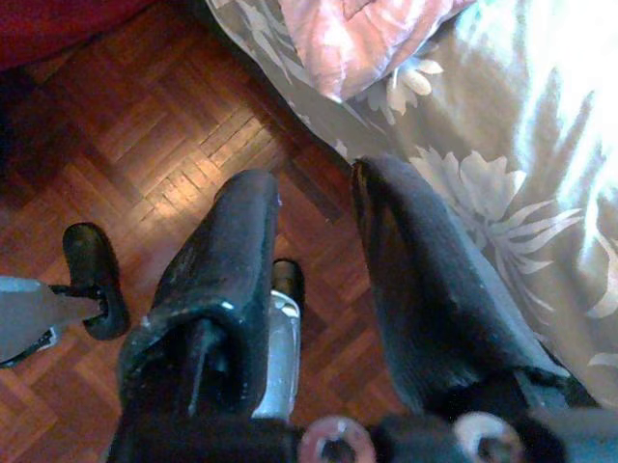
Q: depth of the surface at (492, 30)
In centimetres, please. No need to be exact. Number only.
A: 24
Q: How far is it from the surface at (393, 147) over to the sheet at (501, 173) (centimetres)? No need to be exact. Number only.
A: 9
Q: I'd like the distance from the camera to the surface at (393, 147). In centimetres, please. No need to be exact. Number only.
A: 33
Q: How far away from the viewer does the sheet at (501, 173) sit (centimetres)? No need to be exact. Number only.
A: 27
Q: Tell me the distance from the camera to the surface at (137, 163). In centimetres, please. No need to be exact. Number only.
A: 65
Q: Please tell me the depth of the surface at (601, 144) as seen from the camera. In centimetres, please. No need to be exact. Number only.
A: 25
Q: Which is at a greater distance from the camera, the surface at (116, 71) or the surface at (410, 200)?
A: surface at (116, 71)
